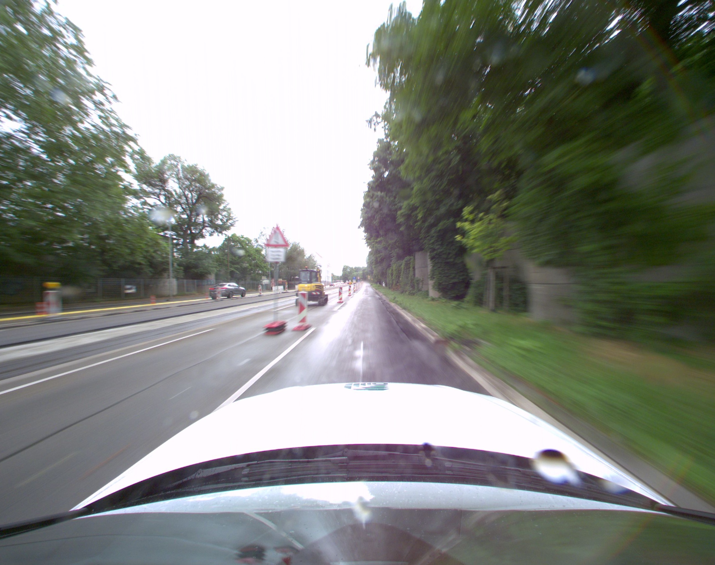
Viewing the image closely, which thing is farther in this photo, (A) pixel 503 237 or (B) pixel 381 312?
(B) pixel 381 312

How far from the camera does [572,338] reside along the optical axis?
534cm

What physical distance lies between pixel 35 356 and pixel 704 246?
13016mm

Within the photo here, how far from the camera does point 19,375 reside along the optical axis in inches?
181

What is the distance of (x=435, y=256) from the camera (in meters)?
17.0

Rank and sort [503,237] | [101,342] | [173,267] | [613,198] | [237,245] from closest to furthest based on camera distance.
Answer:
[613,198]
[101,342]
[503,237]
[173,267]
[237,245]

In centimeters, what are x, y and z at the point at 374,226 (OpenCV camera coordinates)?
(103, -475, 2364)

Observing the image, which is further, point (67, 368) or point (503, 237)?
point (503, 237)

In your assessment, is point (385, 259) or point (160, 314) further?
point (385, 259)

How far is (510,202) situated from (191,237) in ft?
163

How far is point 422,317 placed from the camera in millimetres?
10438

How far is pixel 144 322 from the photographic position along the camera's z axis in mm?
11153

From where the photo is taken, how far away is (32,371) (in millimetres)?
5011

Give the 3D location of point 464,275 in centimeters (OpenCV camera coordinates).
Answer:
(609, -30, 1593)

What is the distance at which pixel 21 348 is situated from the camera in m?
6.70

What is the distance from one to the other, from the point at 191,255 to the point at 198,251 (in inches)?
47.0

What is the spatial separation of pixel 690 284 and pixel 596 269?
1.21 m

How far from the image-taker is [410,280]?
2695cm

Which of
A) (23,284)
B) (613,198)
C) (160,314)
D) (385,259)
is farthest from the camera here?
(385,259)

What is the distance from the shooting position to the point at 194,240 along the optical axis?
153 feet

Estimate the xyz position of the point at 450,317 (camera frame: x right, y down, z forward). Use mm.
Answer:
(2883, 1186, 8742)

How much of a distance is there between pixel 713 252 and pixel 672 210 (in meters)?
0.86

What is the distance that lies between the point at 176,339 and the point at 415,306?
9.44 metres
